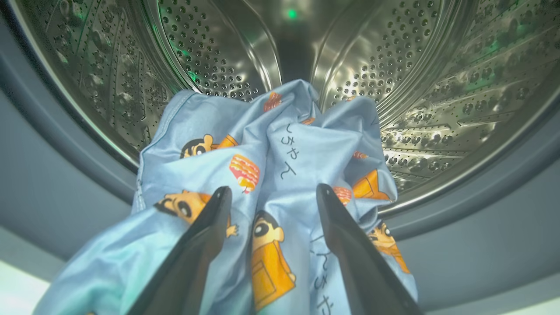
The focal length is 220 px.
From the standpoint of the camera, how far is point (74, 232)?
10.2 centimetres

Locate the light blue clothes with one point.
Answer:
(280,148)

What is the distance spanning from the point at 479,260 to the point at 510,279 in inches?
0.59

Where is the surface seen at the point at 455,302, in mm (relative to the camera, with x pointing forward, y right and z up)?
(104, 90, -77)

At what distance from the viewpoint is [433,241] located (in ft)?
0.42

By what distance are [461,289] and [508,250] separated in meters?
0.03

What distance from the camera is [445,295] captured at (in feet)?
0.36

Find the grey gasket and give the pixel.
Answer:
(52, 183)

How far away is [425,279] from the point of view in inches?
4.73

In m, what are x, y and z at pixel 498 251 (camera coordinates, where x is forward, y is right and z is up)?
(0.103, 0.112, -0.050)

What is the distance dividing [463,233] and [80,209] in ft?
0.71

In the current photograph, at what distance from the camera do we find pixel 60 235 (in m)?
0.10

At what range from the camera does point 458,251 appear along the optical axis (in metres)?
0.12

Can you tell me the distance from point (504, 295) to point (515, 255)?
0.066 feet

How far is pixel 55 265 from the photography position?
91 mm

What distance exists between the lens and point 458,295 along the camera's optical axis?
0.10 meters
